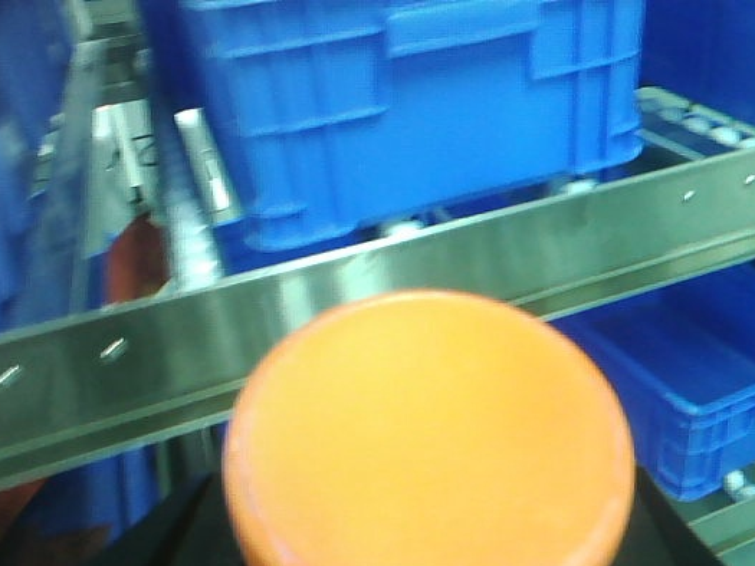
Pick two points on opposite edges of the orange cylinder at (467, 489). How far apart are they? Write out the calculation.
True span ≈ 4.6 cm
Edge pixels: (225, 489), (633, 489)
Apparent span = 633 − 225 = 408 px
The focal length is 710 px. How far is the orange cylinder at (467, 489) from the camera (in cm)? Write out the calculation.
Depth = focal length × true span ÷ apparent span = 710 × 4.6 ÷ 408 = 8.0 cm
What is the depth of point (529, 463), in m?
0.082
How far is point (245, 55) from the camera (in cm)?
44.3
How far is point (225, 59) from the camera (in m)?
0.445
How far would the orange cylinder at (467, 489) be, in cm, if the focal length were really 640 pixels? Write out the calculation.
Depth = focal length × true span ÷ apparent span = 640 × 4.6 ÷ 408 = 7.2 cm
